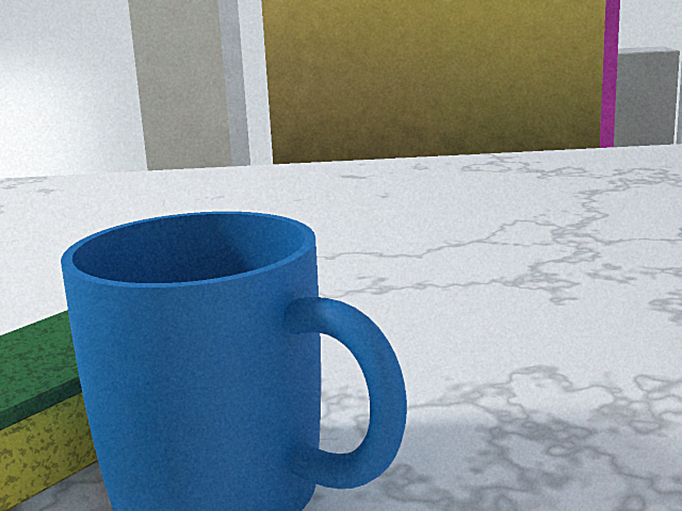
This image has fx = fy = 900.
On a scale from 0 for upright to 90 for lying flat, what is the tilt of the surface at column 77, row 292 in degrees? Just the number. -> 0
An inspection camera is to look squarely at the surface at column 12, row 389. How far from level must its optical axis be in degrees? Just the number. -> 90
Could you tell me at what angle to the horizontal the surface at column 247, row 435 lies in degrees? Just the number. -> 87
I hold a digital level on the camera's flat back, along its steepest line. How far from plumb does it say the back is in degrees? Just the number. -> 18
